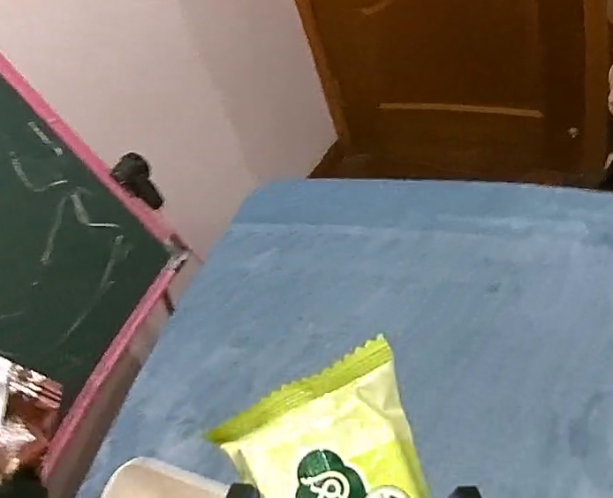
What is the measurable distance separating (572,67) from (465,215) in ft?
3.63

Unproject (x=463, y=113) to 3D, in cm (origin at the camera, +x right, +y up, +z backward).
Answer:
(48.3, 44.5, -163.6)

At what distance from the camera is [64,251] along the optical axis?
0.75 meters

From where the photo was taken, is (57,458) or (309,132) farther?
(309,132)

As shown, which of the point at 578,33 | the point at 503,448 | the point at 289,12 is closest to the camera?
the point at 503,448

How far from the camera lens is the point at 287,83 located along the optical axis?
162.6cm

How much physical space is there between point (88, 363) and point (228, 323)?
335mm

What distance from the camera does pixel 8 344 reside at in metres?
0.67

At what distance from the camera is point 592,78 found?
1.32 m

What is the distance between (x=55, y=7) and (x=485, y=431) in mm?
1062

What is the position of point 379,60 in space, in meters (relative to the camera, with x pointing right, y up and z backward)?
(0.218, 0.609, -1.645)

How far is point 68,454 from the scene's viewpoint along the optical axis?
29.03 inches

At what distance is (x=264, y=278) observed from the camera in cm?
57.1

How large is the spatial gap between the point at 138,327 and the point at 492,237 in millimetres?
556

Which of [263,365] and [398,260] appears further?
[398,260]

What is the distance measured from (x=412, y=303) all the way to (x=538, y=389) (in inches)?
5.71

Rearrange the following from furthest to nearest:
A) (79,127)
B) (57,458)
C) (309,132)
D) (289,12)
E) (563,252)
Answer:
(309,132) > (289,12) > (79,127) > (57,458) > (563,252)

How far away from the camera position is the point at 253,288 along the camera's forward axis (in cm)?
56.6

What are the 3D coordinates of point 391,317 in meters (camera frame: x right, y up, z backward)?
(0.077, -0.061, -0.480)

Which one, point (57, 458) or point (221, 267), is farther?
point (57, 458)

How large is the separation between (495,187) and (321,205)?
20.1 cm

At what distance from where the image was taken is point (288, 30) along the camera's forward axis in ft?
5.21

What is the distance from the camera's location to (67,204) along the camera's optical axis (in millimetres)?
763
